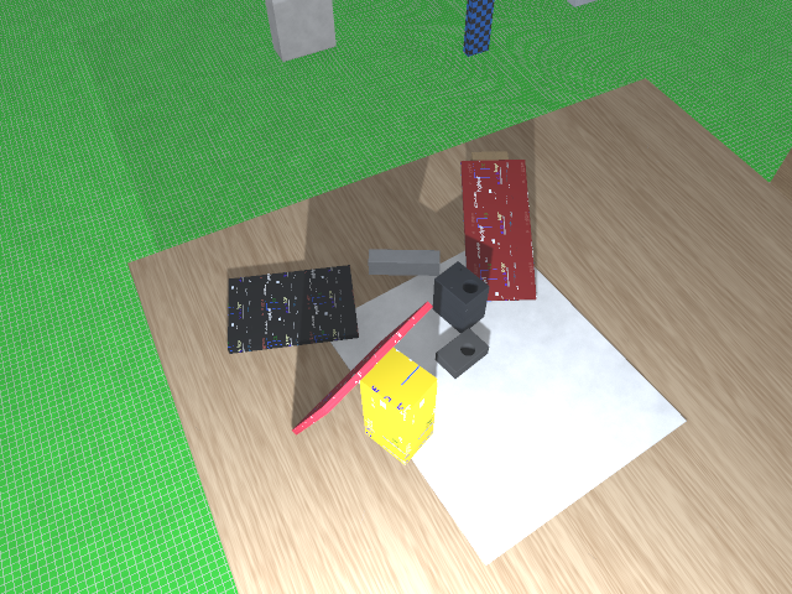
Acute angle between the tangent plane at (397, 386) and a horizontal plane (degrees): 0
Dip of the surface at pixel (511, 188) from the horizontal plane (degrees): 20
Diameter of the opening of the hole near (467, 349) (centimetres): 2.0
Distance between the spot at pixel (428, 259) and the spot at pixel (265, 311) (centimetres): 25.1
